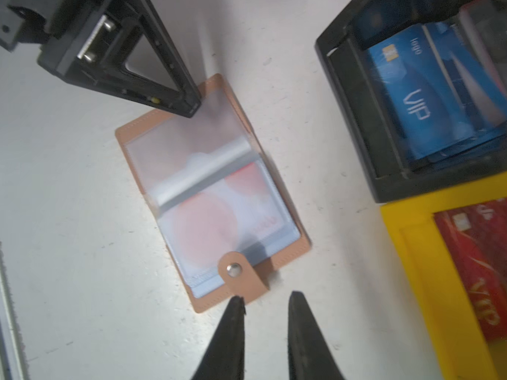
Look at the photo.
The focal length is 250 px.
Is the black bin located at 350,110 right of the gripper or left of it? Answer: right
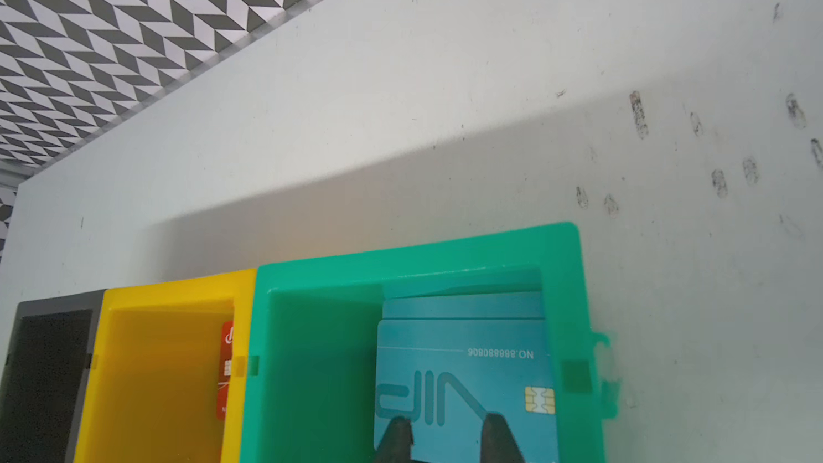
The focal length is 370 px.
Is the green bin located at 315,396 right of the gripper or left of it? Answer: left
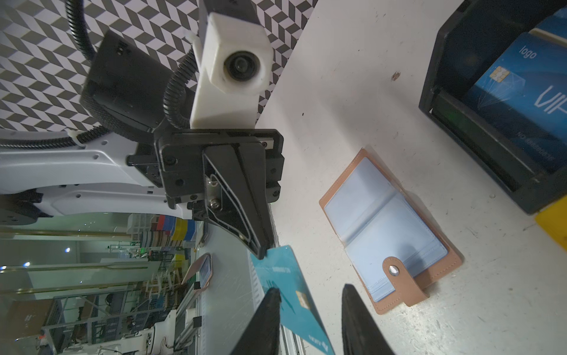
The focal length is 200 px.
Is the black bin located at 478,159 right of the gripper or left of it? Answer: right
